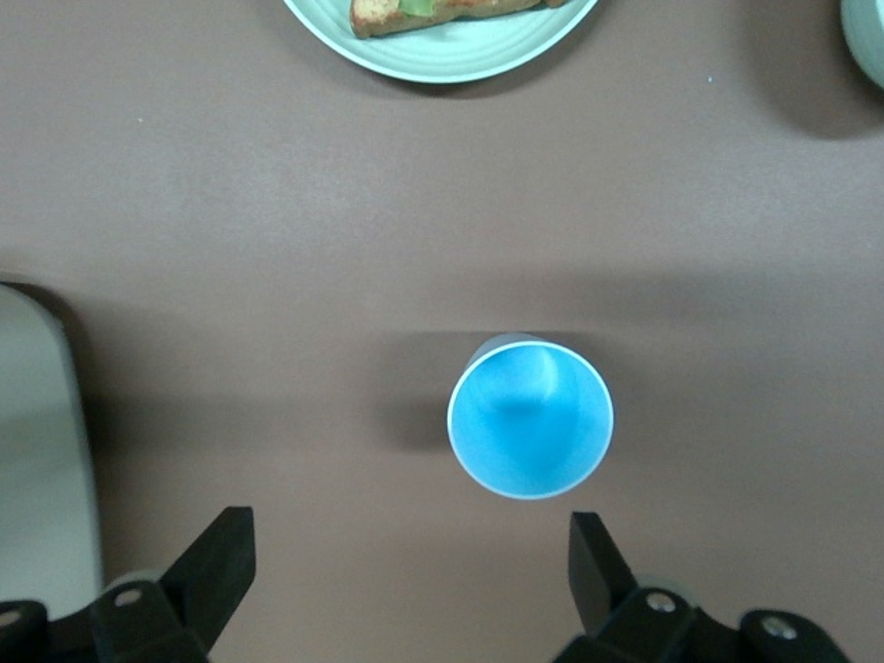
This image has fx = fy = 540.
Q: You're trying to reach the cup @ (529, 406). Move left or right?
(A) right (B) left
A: A
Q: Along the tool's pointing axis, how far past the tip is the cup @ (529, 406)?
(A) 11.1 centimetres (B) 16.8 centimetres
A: B
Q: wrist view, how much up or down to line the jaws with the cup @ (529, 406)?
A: up: 0.5 centimetres
